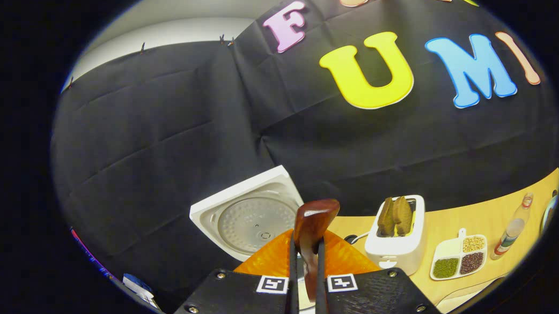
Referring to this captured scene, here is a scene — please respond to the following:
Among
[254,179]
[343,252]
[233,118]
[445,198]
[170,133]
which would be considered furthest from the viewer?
[233,118]

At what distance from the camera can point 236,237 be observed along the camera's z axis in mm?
358

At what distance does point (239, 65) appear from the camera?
1.031 metres

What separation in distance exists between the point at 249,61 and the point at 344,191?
1044 millimetres

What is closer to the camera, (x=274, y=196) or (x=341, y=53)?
(x=274, y=196)

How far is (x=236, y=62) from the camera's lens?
104.3cm

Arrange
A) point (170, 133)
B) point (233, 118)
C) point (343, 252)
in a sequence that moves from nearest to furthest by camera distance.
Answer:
point (343, 252) < point (170, 133) < point (233, 118)

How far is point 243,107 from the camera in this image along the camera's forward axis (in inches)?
42.00

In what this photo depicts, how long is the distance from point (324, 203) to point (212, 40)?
152.8cm

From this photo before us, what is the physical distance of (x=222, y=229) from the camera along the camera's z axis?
33.9 cm

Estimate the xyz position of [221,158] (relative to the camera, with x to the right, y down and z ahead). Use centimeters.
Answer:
(-32.3, 1.2, 91.6)

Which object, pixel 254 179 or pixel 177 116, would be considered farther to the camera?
pixel 177 116

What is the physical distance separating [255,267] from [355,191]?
0.779m

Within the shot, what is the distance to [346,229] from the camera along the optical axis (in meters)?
0.632

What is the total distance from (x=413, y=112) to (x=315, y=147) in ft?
1.598

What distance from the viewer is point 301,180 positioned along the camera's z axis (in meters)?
0.941

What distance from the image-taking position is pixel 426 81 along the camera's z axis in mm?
391

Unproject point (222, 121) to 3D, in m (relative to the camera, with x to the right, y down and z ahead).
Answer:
(-0.343, -0.234, 0.962)

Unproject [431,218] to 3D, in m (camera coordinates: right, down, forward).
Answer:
(0.514, 0.255, 0.385)

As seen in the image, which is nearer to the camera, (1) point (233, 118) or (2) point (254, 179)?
(2) point (254, 179)

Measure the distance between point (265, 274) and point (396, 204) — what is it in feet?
1.256

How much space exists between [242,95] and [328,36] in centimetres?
69.8

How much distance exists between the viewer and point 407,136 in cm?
52.2
